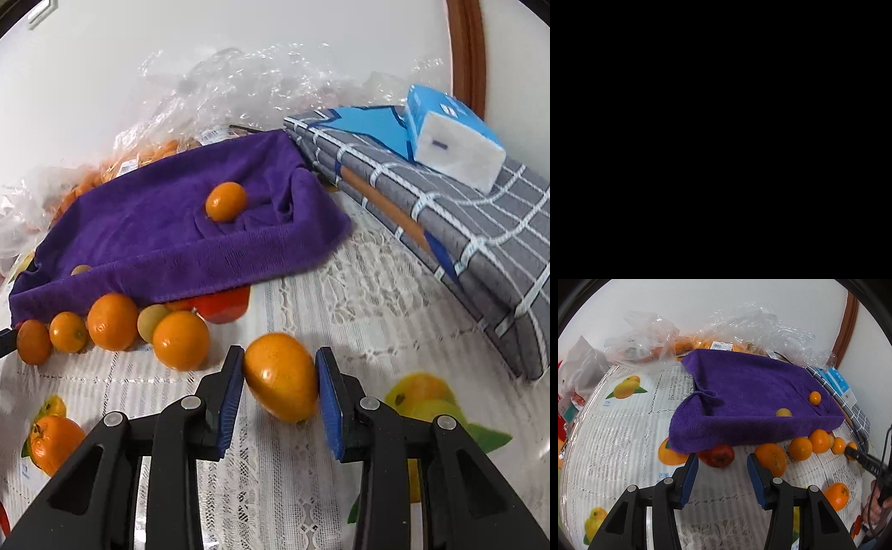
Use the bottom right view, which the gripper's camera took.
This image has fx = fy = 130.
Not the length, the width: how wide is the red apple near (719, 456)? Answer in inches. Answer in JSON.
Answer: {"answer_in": 1}
